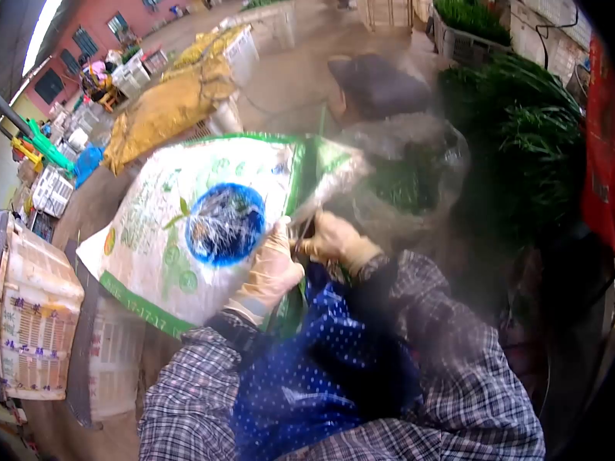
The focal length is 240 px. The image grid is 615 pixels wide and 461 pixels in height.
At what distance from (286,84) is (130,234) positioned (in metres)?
1.218

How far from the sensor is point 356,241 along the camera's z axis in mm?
372

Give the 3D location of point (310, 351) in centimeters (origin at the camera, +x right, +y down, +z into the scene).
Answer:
(0.8, 18.7, 33.0)

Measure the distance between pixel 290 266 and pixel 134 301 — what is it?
0.428 meters

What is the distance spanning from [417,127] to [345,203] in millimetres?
404

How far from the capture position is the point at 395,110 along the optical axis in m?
0.769

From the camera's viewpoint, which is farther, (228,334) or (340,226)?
(340,226)

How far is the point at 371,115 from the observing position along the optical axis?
74.4 cm

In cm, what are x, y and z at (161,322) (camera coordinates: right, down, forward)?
(-32.1, 21.3, 42.7)

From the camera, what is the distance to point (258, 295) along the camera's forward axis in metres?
0.311

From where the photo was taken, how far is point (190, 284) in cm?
42.7

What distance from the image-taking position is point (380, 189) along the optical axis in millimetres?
771

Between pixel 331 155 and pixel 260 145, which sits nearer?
pixel 331 155

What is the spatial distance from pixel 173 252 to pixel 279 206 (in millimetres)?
254

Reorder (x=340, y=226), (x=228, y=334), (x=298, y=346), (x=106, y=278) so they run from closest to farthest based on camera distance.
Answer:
(x=228, y=334), (x=298, y=346), (x=340, y=226), (x=106, y=278)

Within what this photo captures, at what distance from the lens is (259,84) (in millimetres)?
1283

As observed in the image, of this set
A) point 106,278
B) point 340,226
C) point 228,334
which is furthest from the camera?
point 106,278

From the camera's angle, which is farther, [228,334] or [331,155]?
[331,155]

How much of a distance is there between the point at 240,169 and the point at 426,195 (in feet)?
1.989

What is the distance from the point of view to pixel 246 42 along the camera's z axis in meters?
1.189

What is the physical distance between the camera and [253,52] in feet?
4.363

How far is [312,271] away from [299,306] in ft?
0.242

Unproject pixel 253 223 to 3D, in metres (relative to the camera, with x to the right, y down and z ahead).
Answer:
(-0.105, -0.014, 0.449)
